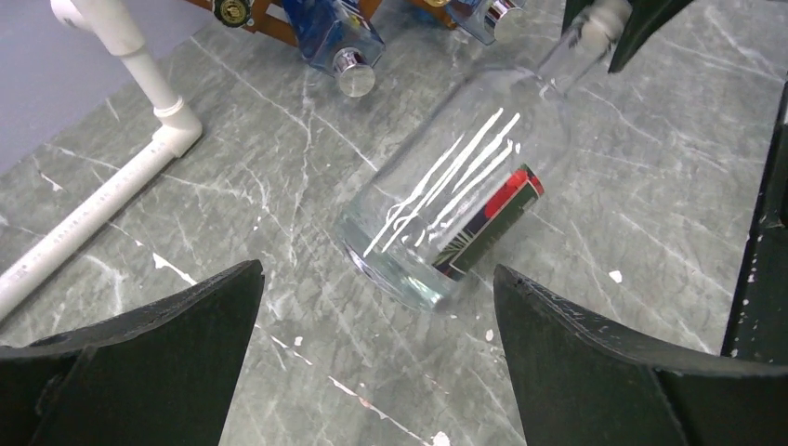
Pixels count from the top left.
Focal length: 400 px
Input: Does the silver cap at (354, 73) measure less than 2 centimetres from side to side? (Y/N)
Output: N
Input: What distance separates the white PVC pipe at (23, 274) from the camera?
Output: Depth: 34.8 centimetres.
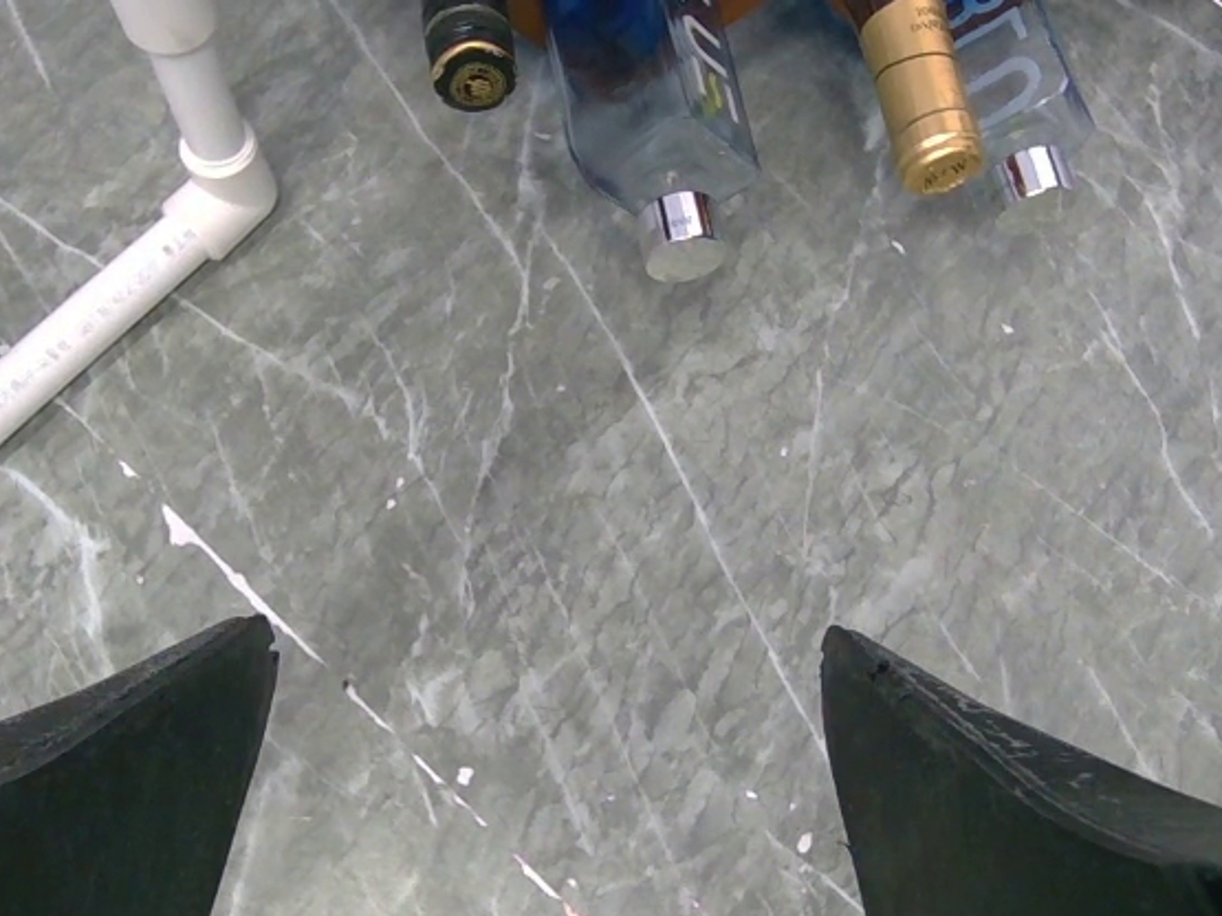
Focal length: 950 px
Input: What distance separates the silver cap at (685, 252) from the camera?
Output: Depth: 38.3 centimetres.
